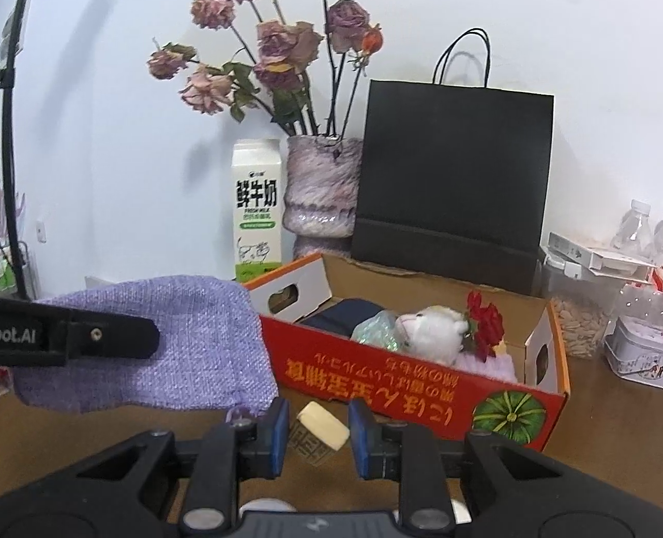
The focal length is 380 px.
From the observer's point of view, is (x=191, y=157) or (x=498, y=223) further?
(x=191, y=157)

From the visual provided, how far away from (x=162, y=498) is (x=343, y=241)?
0.499m

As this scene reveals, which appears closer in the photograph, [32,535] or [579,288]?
[32,535]

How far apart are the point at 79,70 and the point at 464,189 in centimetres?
115.8

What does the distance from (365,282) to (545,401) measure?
0.320m

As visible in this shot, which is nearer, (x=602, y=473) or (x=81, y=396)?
(x=81, y=396)

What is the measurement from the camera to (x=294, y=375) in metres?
0.333

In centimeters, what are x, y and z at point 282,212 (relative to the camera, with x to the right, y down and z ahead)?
(-7.1, -8.3, 55.7)

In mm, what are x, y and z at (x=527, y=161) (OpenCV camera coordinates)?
(229, -132, 398)

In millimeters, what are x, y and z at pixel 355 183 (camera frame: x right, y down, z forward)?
(34, -121, 530)

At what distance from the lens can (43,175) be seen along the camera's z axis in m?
1.103

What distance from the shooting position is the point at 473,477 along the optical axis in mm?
73

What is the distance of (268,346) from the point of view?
336 mm

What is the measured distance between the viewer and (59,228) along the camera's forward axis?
1.112 metres

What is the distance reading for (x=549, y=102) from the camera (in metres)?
0.365

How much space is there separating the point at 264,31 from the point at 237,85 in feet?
0.490

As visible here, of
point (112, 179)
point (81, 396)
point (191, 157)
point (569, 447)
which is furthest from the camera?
point (112, 179)

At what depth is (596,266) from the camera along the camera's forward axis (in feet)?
1.194

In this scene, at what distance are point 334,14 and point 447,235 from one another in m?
0.310

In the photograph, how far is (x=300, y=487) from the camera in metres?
0.228

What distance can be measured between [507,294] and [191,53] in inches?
23.00

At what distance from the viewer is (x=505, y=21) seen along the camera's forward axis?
451 millimetres

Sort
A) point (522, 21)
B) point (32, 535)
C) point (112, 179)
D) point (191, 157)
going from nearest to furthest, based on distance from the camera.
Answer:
point (32, 535) < point (522, 21) < point (191, 157) < point (112, 179)
